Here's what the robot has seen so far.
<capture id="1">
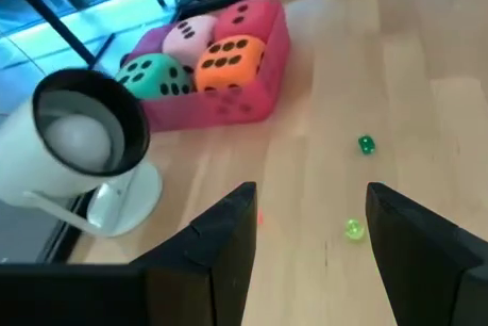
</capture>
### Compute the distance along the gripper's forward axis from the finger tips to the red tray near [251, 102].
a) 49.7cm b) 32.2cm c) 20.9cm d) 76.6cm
b

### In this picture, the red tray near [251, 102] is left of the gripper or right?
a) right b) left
b

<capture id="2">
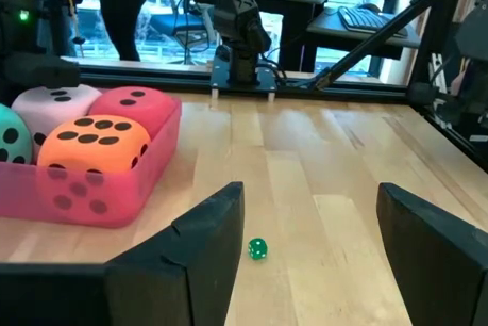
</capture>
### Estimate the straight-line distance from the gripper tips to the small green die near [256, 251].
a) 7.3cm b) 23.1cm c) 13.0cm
b

